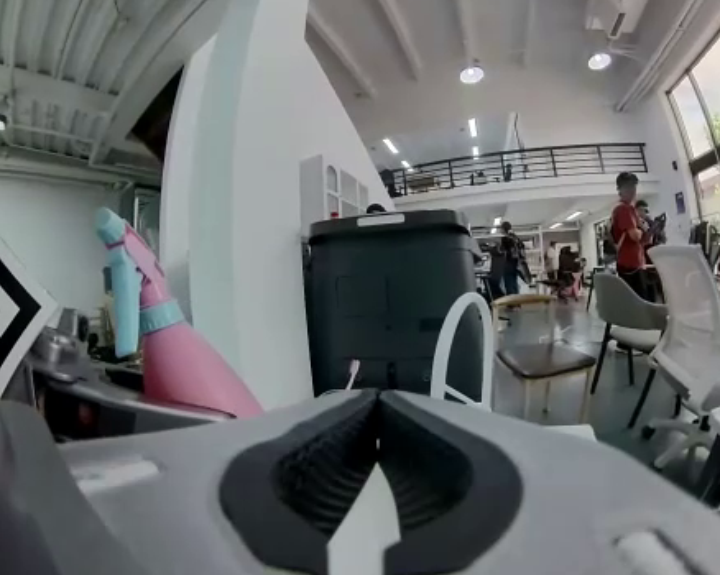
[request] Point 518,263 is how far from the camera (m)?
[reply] The camera is 3.871 metres from point 518,263.
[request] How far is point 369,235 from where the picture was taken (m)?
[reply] Roughly 0.714 metres from the viewpoint.
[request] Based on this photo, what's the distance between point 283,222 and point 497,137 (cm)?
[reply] Best guess: 721.8 centimetres.
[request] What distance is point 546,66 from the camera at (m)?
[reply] It's roughly 3.731 metres from the lens.
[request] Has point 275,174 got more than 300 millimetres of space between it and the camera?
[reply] yes
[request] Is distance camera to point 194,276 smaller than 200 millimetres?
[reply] no
